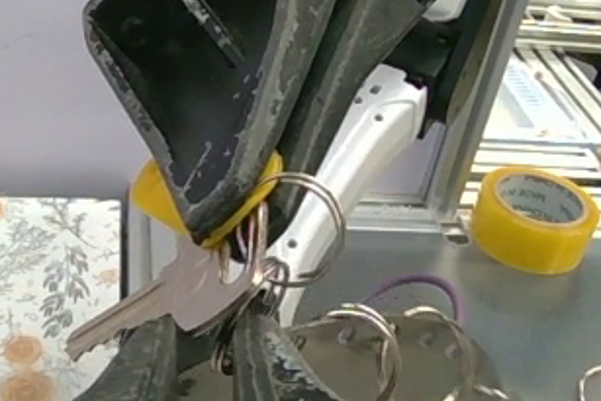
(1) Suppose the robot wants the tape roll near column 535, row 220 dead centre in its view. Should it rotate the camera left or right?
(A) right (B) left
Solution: (A)
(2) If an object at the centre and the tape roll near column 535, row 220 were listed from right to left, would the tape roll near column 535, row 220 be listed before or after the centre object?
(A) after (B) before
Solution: (B)
